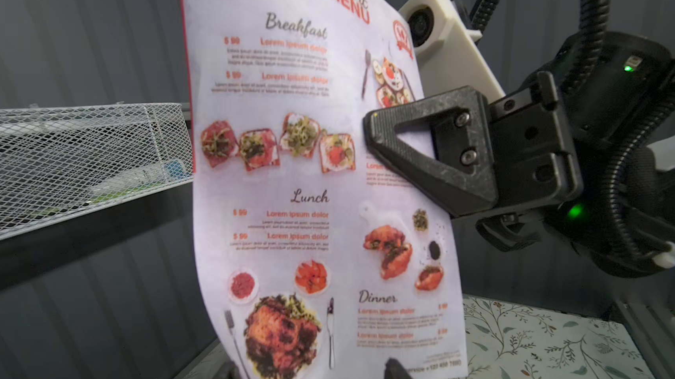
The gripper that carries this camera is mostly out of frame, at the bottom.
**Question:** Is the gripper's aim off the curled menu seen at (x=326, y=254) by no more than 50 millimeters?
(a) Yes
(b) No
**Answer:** a

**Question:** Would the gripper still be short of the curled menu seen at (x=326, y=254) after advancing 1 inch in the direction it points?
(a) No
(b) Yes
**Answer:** b

